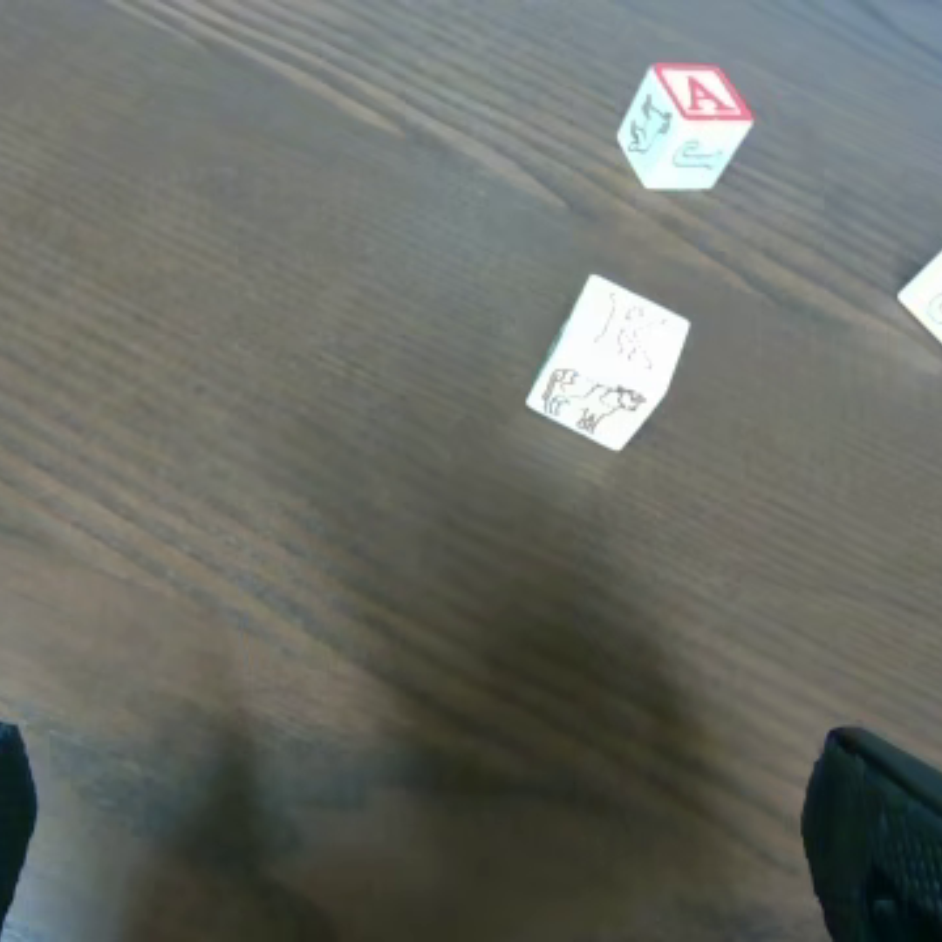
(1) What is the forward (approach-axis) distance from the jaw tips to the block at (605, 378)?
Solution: 137 millimetres in the pointing direction.
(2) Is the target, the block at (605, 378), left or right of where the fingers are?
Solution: Hmm, right.
